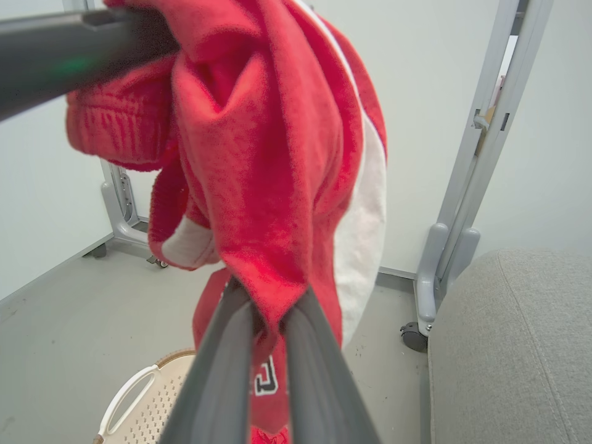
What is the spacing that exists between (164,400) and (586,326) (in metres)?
0.566

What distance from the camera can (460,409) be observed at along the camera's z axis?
37.8 centimetres

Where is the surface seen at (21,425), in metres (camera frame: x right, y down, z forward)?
(-0.506, 0.380, 0.478)

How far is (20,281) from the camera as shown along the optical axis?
2.150 feet

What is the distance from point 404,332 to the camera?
0.726 metres

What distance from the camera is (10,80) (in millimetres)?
54

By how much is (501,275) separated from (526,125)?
37.5 cm

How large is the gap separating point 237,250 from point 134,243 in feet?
3.311

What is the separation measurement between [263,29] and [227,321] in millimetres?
70

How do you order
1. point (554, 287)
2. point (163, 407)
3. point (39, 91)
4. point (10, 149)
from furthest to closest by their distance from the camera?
point (10, 149) > point (163, 407) > point (554, 287) > point (39, 91)

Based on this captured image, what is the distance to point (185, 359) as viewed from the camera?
1.578 ft

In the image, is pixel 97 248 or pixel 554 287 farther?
pixel 97 248

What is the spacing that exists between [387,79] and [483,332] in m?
0.523

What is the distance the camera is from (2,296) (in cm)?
61.9

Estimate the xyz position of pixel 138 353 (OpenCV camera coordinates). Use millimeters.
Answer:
(-358, 300, 643)

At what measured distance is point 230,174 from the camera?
0.074 m

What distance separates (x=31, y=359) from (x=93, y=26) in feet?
2.775

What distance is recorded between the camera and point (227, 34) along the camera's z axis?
0.069 meters

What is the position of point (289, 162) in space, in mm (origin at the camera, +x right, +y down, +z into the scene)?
(-2, -15, 75)

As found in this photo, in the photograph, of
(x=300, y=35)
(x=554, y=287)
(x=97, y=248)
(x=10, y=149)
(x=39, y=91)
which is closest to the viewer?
(x=39, y=91)

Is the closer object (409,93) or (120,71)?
(120,71)

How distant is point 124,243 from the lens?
96.3cm

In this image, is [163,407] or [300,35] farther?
[163,407]
